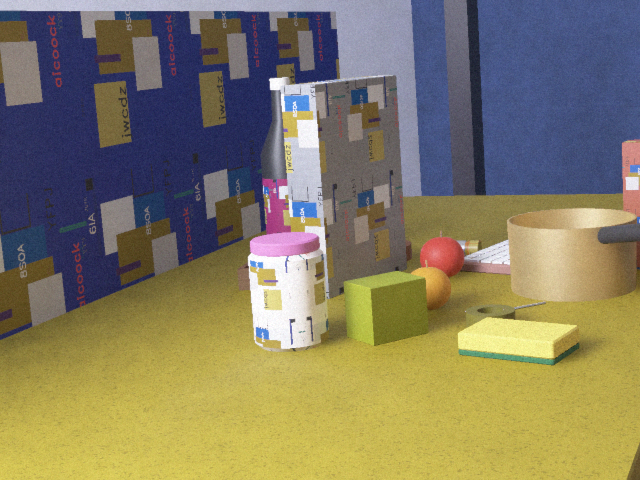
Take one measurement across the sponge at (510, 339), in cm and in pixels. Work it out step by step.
Physical span ≈ 13.2 cm
Opposite edges: (458, 335), (579, 346)
Span in the image = √((579 − 458)² + (346 − 335)²) = 121 px
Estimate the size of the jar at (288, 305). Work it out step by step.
Physical span ≈ 13.8 cm
Opposite edges: (284, 233), (292, 351)
Span in the image = √((292 − 284)² + (351 − 233)²) = 118 px
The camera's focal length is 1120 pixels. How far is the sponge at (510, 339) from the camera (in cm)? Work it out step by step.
Depth = focal length × physical span / span in the image = 1120 × 13.2 / 121 = 122.2 cm
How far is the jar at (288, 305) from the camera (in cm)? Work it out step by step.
Depth = focal length × physical span / span in the image = 1120 × 13.8 / 118 = 131.0 cm
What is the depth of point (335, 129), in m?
1.537
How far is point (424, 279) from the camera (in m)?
1.317
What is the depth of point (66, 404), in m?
1.151
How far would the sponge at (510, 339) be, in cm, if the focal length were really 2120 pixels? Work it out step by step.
Depth = focal length × physical span / span in the image = 2120 × 13.2 / 121 = 231.3 cm
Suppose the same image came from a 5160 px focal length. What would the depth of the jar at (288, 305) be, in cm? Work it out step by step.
Depth = focal length × physical span / span in the image = 5160 × 13.8 / 118 = 603.5 cm
